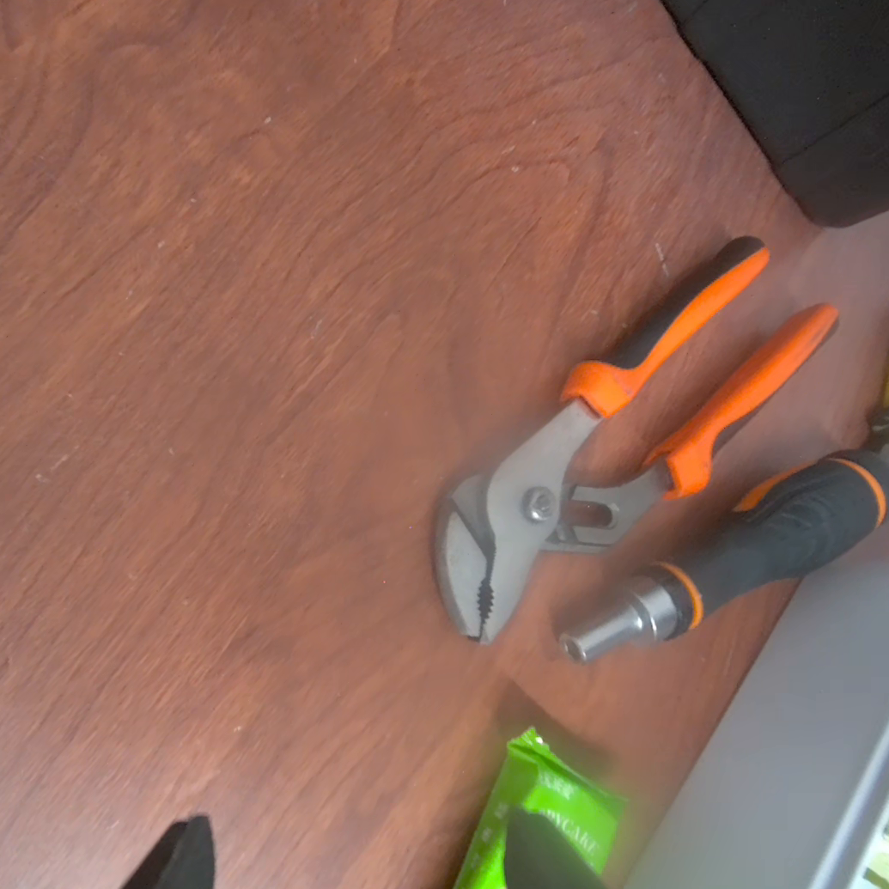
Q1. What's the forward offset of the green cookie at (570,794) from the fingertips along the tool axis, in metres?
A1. 0.059 metres

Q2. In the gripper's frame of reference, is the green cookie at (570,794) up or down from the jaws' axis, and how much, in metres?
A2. down by 0.067 metres

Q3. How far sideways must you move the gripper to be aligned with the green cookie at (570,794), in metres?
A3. right by 0.063 metres

